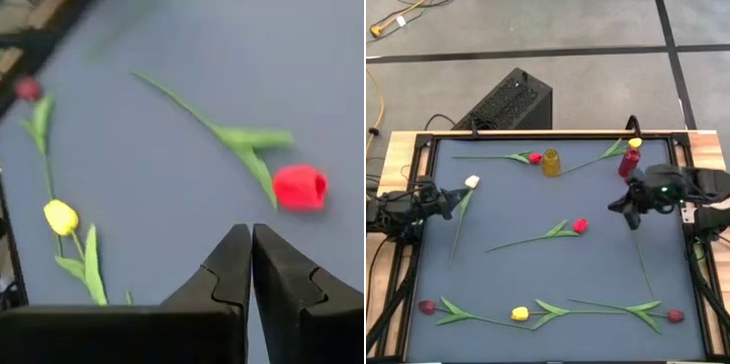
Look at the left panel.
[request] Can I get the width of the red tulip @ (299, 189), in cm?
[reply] roughly 4.3 cm
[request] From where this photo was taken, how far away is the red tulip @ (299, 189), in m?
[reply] roughly 0.259 m
